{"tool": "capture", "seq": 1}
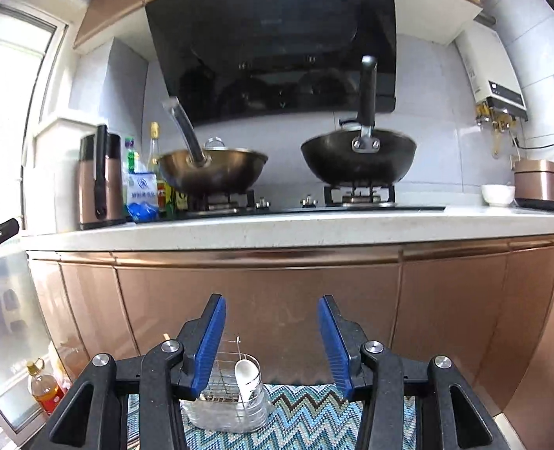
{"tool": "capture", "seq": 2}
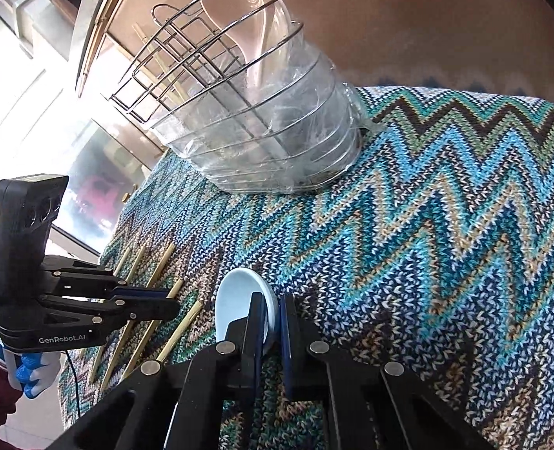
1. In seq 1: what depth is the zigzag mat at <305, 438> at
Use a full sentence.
From the lens, the zigzag mat at <305, 438> is about 26.7 centimeters away.
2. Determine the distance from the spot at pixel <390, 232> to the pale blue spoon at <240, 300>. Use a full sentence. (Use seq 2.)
A string stretched from the spot at pixel <390, 232> to the pale blue spoon at <240, 300> would measure 8.7 centimeters.
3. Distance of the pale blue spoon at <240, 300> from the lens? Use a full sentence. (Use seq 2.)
The pale blue spoon at <240, 300> is at a depth of 12.7 centimeters.
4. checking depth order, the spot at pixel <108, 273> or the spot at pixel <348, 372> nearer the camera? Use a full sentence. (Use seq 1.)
The spot at pixel <108, 273> and the spot at pixel <348, 372> differ in depth, and the closer of them is the spot at pixel <348, 372>.
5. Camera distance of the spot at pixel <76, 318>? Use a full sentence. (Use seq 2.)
The range from the camera to the spot at pixel <76, 318> is 10.0 centimeters.
